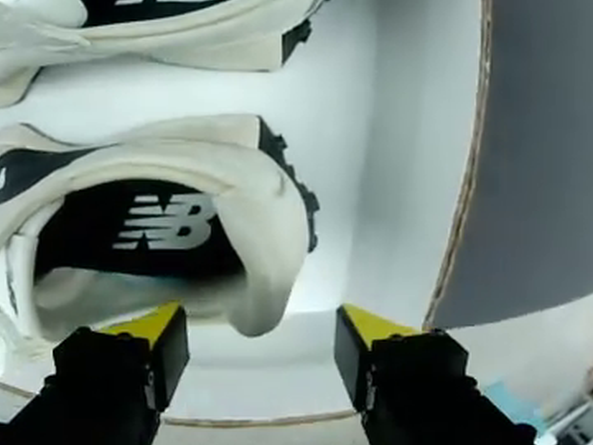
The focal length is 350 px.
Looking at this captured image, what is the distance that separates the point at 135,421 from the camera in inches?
2.61

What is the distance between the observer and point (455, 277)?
0.275 meters

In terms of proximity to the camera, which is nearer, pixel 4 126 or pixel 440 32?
pixel 440 32

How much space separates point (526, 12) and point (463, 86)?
19.0 centimetres

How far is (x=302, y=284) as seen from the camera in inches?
9.57

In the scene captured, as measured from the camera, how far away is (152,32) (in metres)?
0.096

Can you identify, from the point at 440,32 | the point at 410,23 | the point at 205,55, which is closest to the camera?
the point at 440,32

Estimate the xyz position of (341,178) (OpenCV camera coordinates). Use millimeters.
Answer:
(29, -27, 217)

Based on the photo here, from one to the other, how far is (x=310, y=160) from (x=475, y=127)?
0.110 m

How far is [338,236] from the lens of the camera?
0.233 meters

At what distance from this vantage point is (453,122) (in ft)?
0.418

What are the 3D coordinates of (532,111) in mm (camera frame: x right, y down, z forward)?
(203, -85, 234)

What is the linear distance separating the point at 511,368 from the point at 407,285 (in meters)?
2.062

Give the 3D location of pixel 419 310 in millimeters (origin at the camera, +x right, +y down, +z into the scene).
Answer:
(58, 43, 155)

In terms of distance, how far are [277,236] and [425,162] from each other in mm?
81

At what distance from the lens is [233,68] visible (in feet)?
0.584

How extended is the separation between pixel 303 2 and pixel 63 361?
0.438 feet

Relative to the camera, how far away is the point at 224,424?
160mm

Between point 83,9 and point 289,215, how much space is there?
0.340 feet

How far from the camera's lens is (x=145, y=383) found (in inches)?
2.85

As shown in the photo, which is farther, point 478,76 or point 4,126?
point 4,126

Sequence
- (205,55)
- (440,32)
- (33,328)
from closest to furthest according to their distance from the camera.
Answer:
(33,328) < (440,32) < (205,55)
